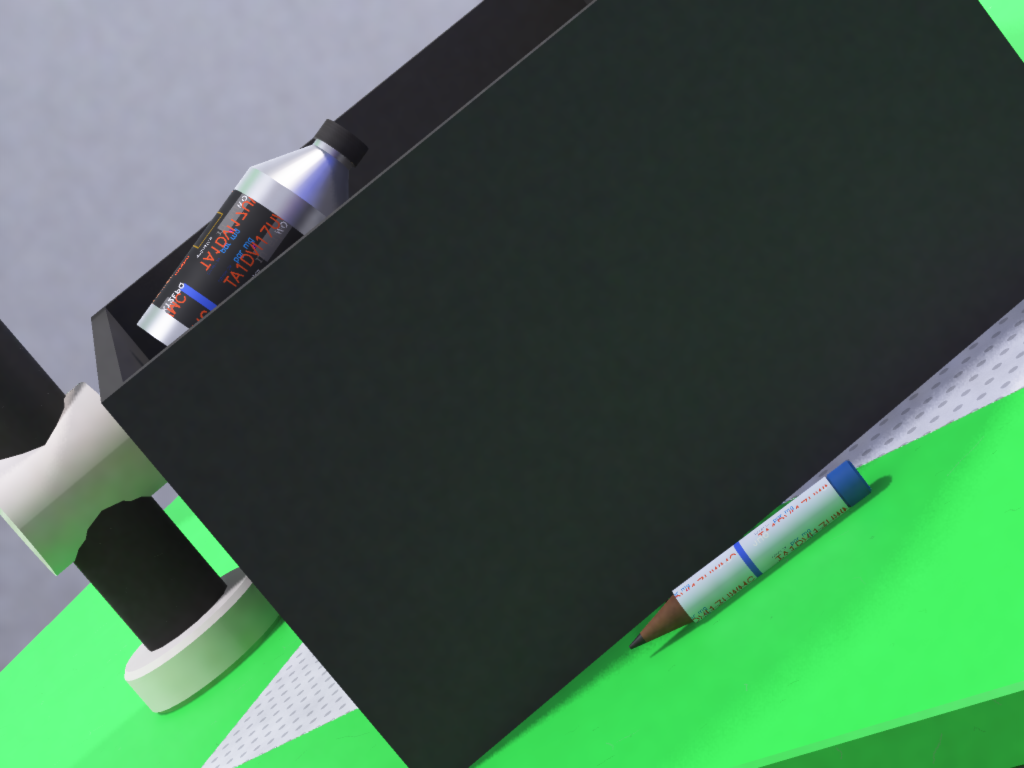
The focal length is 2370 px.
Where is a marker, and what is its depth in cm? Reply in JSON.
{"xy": [758, 551], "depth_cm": 96.4}
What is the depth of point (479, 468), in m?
1.01
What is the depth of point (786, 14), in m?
1.01
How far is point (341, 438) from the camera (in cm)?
99.4
